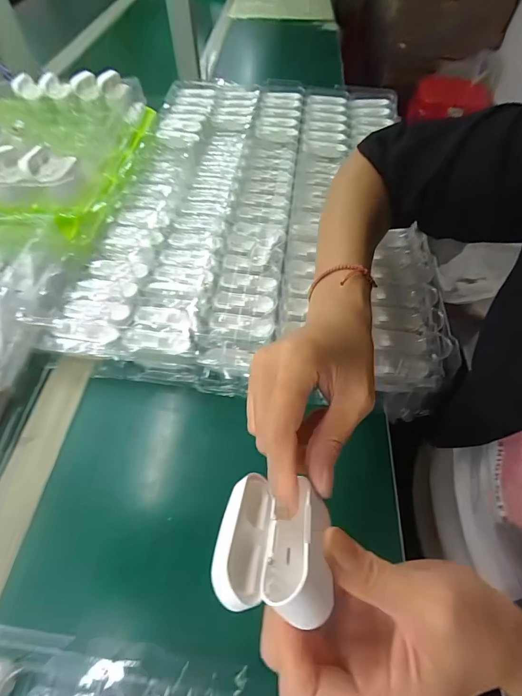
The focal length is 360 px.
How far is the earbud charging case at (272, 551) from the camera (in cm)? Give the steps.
Opposite edges: (300, 476), (301, 629)
Real size ~ 7.2 cm
Apparent size = sqrt((301 - 300)**2 + (629 - 476)**2) = 153 px
Distance = focal length * real size / apparent size = 360 * 7.2 / 153 = 16.9 cm
